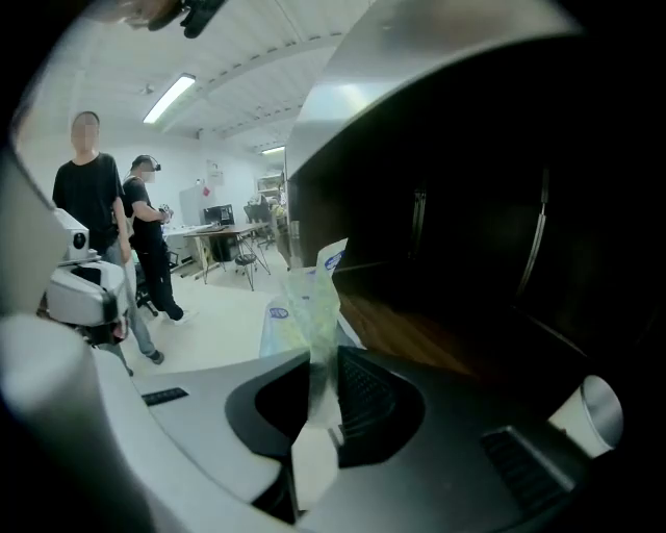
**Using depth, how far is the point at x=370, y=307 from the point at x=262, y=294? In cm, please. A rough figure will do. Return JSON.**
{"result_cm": 171}

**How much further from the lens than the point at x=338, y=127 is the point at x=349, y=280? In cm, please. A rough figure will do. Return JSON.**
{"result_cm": 26}

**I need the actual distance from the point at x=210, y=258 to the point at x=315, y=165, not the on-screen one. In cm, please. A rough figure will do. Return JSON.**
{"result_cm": 307}

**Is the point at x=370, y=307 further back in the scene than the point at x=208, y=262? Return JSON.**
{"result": false}

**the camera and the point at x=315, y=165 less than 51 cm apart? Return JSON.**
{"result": true}

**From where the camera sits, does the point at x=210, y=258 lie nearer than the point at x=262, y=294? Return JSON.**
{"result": false}

